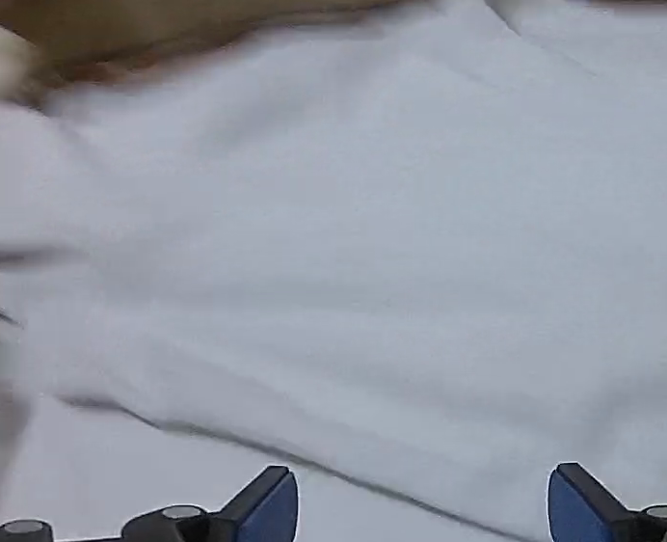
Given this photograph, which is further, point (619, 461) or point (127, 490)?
point (127, 490)

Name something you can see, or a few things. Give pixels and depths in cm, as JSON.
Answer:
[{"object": "white long-sleeved shirt", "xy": [623, 250], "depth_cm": 21.5}]

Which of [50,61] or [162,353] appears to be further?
[50,61]

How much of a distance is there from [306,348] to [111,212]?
164 millimetres

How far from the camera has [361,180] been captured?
0.290 m

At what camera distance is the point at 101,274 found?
1.071 ft

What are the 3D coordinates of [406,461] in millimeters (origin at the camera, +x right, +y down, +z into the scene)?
(20, 55, 202)

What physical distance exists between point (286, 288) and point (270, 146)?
3.66 inches

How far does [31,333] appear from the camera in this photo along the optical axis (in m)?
0.346

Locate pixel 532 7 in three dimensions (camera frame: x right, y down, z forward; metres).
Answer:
(0.093, -0.129, 0.323)

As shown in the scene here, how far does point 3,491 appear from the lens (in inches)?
10.98

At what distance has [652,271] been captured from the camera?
205 millimetres

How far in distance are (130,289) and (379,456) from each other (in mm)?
151

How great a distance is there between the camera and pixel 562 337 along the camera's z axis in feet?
0.668

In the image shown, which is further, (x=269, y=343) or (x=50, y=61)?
(x=50, y=61)

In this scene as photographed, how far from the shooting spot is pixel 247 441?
23.2cm

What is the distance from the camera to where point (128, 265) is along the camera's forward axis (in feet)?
1.045

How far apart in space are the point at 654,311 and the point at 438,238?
8.3cm
